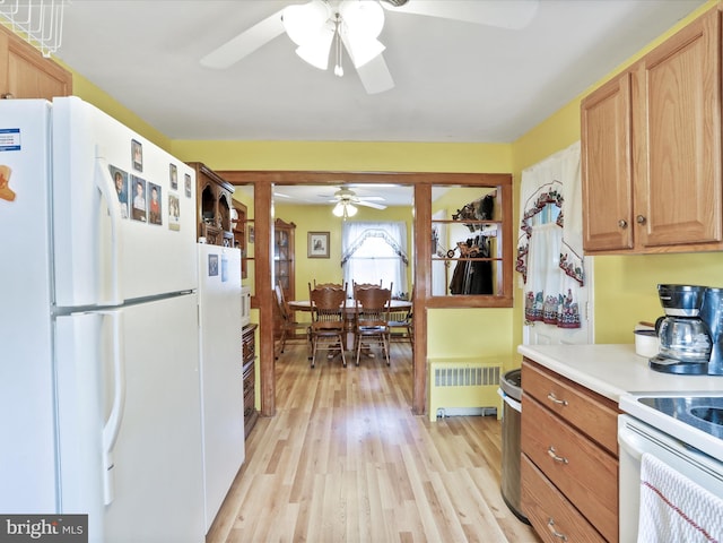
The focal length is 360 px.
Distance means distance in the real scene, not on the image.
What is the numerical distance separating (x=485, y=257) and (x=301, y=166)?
1866 millimetres

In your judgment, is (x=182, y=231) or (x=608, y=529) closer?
(x=608, y=529)

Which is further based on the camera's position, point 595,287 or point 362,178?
point 362,178

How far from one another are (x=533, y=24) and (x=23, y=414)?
2.26m

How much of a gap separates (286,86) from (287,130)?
72 cm

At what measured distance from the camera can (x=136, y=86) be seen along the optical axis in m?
2.12

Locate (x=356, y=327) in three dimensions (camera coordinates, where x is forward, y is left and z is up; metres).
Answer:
(4.68, 0.07, -0.72)

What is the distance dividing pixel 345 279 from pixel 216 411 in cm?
461

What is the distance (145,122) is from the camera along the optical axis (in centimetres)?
263

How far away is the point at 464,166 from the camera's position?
3.14 meters

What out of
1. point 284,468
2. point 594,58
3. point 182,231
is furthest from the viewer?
point 284,468

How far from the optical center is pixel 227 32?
5.39ft

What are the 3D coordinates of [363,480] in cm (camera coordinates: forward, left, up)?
(215, -1, -124)

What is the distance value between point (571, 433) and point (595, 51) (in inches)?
70.3

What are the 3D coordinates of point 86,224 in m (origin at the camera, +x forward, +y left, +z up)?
(0.92, 0.70, 0.12)

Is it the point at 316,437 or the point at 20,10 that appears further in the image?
the point at 316,437

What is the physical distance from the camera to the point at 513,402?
184 cm

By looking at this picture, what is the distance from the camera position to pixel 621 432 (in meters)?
1.03

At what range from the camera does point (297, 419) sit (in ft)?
9.89

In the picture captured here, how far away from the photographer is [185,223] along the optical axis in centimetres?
148

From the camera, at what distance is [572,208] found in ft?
7.20

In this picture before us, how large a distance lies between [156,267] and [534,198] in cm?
248

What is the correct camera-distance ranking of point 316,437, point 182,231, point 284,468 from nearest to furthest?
point 182,231
point 284,468
point 316,437
